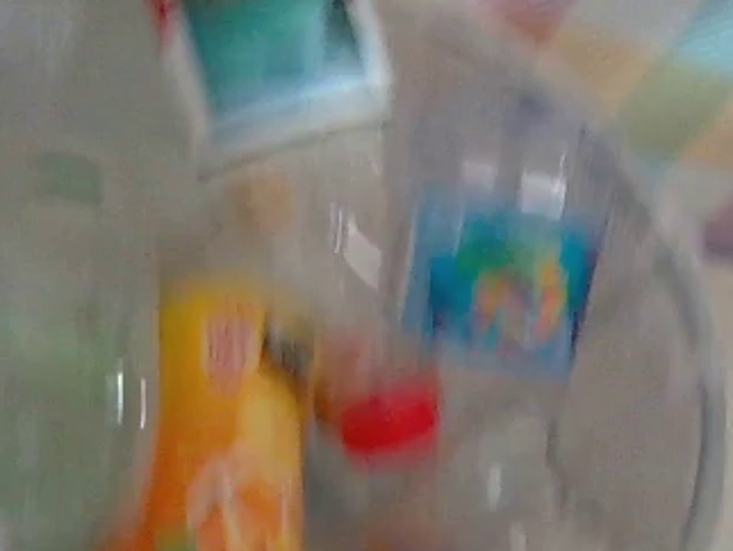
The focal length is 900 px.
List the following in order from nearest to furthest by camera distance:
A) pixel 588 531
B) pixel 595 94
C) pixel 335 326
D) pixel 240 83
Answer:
pixel 240 83
pixel 588 531
pixel 335 326
pixel 595 94

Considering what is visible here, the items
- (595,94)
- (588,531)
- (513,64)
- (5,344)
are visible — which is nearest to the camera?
(5,344)

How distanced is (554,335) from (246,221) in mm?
113

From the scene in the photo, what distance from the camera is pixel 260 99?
0.816ft

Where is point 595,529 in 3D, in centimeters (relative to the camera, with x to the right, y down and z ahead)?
(7.2, 8.0, 27.2)

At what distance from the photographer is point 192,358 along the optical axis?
276mm

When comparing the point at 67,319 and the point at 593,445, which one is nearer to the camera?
the point at 67,319

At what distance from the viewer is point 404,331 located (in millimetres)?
296

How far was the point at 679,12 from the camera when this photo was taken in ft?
2.004

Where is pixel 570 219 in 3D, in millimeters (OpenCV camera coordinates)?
(67, -18, 290)

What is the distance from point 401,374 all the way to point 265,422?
4.7 centimetres

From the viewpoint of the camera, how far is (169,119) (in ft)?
1.099

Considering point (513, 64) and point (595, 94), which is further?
point (595, 94)

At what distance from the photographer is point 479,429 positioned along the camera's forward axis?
28.7cm

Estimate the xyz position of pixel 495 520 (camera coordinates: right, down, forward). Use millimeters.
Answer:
(41, 78, 278)

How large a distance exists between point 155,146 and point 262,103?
0.099 metres

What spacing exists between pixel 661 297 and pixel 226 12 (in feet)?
0.576

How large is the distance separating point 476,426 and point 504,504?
26 mm

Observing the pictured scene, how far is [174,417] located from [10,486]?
6.8 cm

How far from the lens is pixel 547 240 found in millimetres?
284

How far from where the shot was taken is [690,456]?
26.3 cm

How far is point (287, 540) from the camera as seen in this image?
25.0cm

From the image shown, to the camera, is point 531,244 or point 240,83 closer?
point 240,83
